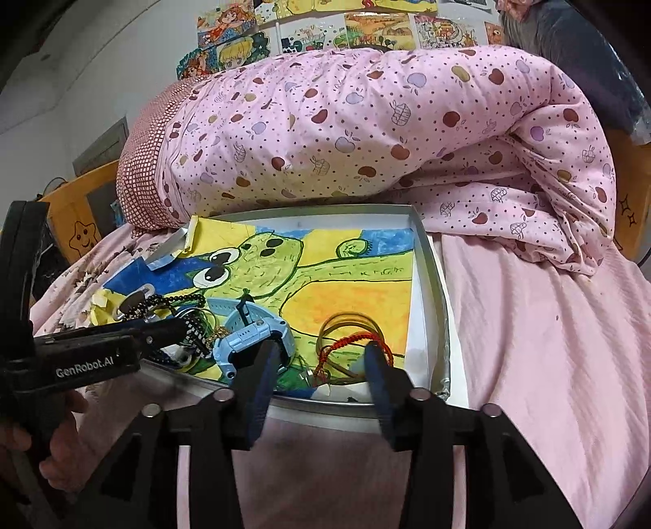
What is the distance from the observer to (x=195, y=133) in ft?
1.019

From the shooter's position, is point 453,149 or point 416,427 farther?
point 453,149

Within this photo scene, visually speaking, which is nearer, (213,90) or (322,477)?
(322,477)

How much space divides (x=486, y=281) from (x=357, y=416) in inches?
6.89

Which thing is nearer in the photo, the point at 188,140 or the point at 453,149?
the point at 453,149

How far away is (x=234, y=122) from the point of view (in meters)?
0.264

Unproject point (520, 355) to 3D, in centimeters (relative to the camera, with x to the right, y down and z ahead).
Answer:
(14.3, 5.2, 13.2)

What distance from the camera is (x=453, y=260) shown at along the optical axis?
9.37 inches

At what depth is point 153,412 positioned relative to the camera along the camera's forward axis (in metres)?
0.061

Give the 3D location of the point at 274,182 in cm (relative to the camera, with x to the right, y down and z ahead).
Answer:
(-5.7, -12.5, 28.7)

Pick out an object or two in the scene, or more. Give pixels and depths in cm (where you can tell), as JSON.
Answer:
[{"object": "rolled pink quilt", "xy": [366, 134], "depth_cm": 21.3}, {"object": "red cord bracelet", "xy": [350, 344]}]

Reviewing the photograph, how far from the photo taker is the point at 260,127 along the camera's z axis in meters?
0.251

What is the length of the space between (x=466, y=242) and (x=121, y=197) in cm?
64.9

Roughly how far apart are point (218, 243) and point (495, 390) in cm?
36.9

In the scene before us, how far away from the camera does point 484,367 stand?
0.137 m

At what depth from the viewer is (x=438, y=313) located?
15.9 cm

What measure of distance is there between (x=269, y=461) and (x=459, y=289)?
0.676 ft

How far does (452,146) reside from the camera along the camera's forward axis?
216mm
